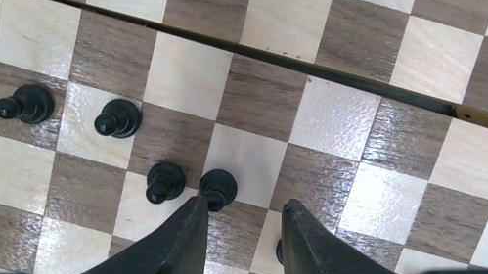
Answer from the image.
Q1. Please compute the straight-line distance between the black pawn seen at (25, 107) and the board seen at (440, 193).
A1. It comes to 16.8 cm.

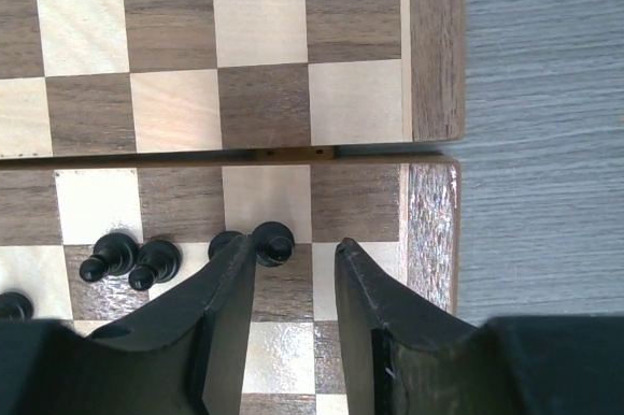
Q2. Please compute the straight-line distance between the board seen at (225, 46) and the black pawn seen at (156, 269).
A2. It comes to 7.9 cm.

